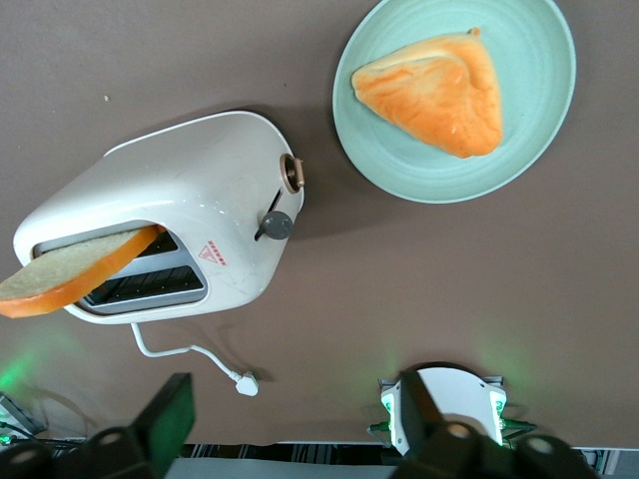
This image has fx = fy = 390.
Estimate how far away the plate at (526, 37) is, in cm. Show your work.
Real size ≈ 20.1 cm
Edge pixels: (332, 101), (569, 101)
Apparent size = 569 - 332 = 237 px
Depth = focal length * real size / apparent size = 390 * 20.1 / 237 = 33.1 cm
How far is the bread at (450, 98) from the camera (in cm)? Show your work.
Real size ≈ 9.8 cm
Edge pixels: (381, 117), (498, 86)
Apparent size = sqrt((498 - 381)^2 + (117 - 86)^2) = 121 px
Depth = focal length * real size / apparent size = 390 * 9.8 / 121 = 31.6 cm
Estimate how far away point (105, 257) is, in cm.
26.9
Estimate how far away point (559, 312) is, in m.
0.485
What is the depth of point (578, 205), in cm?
39.6
